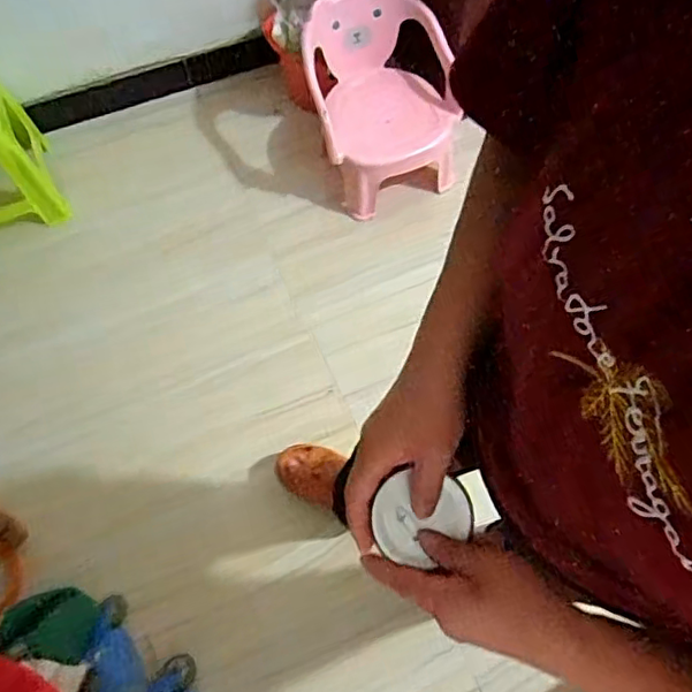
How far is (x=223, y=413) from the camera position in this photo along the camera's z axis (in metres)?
1.411

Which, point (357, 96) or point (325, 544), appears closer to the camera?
point (325, 544)

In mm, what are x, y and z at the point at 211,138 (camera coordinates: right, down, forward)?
(-363, -560, 1748)

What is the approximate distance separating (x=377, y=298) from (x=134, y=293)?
1.896ft

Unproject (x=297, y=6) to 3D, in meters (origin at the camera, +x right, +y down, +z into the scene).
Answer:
(-0.122, -0.854, 1.609)

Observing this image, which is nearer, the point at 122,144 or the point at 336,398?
the point at 336,398

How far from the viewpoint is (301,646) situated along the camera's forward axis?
1243 millimetres

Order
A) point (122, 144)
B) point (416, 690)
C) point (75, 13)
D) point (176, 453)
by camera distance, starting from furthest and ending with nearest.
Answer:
point (122, 144) > point (75, 13) > point (176, 453) > point (416, 690)

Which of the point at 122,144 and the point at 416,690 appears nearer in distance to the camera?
the point at 416,690

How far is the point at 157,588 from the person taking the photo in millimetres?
1275

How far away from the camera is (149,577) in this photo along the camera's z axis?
128.5 centimetres

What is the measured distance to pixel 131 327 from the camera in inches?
59.74

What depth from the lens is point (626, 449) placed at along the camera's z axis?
0.898ft

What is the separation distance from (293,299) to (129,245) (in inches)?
17.36

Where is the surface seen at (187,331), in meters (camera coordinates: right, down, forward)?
(-0.365, -0.036, 1.511)

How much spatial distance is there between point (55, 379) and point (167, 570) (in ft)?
1.578

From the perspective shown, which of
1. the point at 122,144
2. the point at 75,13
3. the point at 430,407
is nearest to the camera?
the point at 430,407

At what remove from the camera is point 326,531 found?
1.334 m

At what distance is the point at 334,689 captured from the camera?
1221 mm

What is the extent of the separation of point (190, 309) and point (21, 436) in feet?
1.451

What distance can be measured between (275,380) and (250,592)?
0.429 meters

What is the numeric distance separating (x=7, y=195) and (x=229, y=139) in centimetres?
56.3

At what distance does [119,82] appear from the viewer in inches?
69.97
